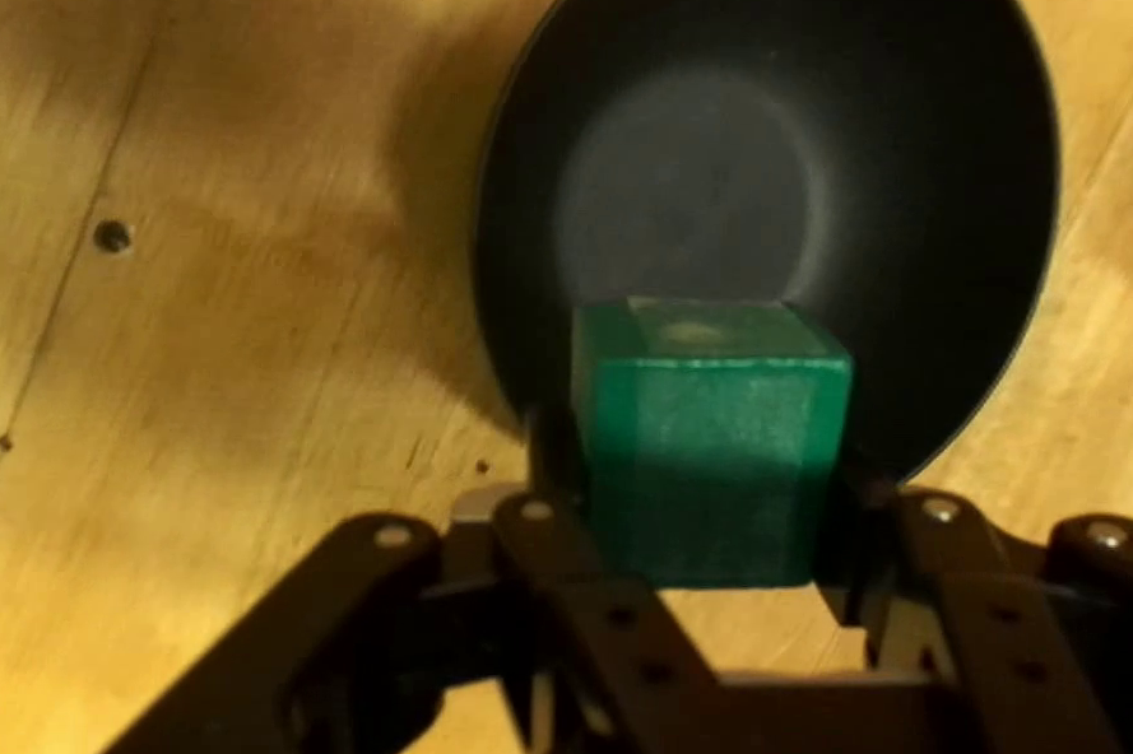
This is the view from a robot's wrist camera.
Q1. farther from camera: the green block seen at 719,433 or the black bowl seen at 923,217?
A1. Probably the black bowl.

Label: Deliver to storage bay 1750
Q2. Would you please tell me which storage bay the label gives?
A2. Storage bay 1750

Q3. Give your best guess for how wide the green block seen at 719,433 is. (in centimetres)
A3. Around 4.0 centimeters across.

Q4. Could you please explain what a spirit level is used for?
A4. A spirit level is used to check whether a surface is perfectly horizontal or vertical.

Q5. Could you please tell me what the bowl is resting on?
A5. The bowl is resting on a wooden surface.

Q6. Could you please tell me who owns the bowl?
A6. The photo can't show that.

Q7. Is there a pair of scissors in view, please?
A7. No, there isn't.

